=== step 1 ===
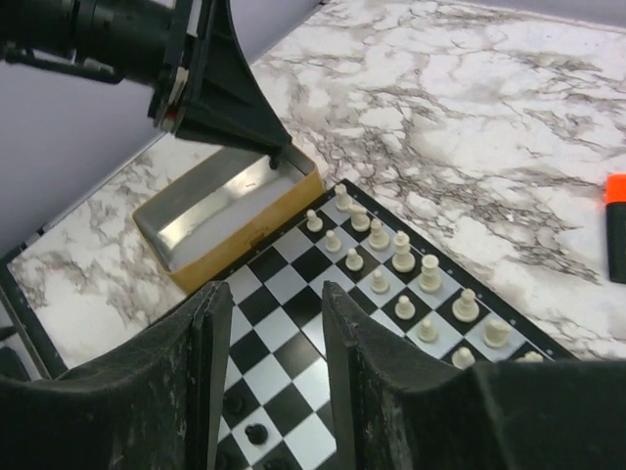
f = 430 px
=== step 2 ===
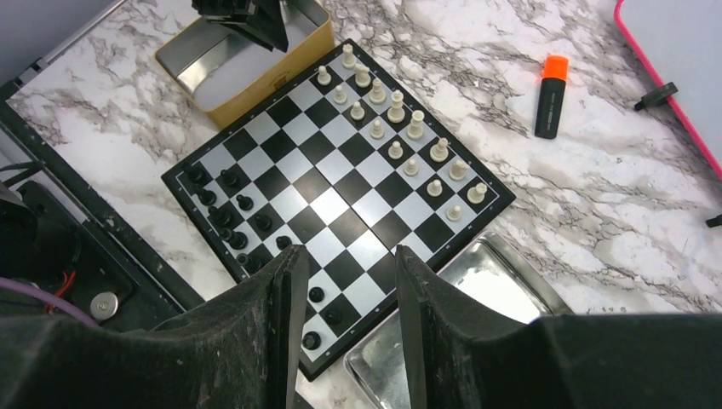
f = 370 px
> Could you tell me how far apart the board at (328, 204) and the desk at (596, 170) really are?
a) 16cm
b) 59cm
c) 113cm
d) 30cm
d) 30cm
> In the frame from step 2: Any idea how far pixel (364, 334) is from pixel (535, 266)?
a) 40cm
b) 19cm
b) 19cm
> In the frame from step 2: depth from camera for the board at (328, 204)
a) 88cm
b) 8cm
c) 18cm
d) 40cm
d) 40cm
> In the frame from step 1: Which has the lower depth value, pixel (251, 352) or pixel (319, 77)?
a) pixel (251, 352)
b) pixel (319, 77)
a) pixel (251, 352)
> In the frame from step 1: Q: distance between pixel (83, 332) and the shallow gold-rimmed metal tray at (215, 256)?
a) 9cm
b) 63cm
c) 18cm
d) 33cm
c) 18cm
